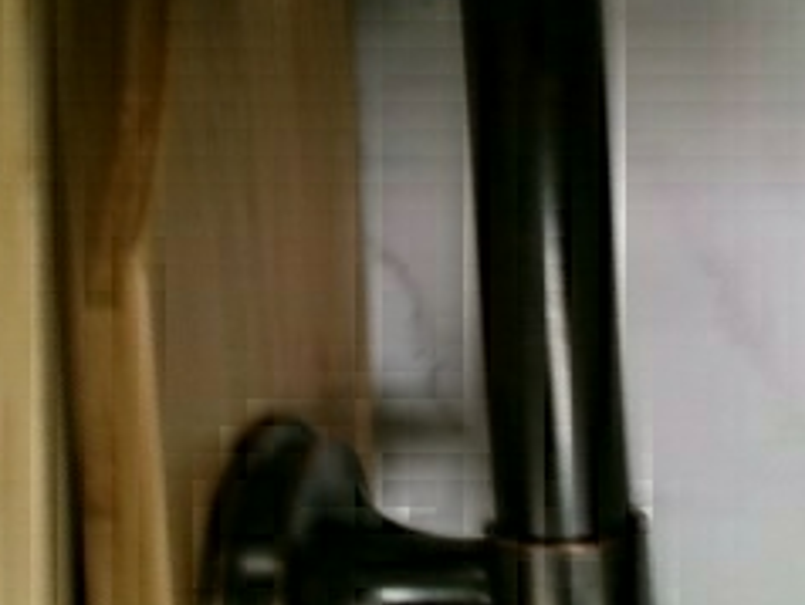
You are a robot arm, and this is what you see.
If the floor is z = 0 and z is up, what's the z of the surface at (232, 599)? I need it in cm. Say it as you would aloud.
Ten centimetres
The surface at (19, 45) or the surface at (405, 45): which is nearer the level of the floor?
The surface at (405, 45)
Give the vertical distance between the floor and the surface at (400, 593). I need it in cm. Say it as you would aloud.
Nine centimetres
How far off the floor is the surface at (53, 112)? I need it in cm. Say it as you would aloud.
Thirteen centimetres
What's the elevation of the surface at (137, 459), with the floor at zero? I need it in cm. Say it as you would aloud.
Twelve centimetres
